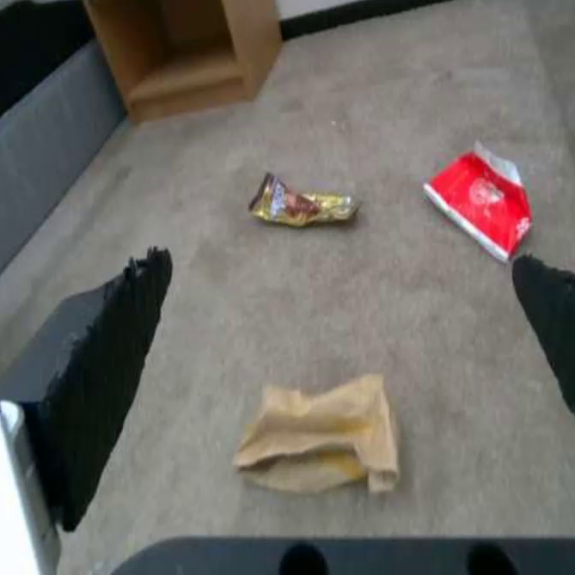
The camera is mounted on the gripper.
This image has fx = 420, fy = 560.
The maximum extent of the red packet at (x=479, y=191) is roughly 0.148 m.
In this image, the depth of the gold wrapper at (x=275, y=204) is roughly 0.756 m.
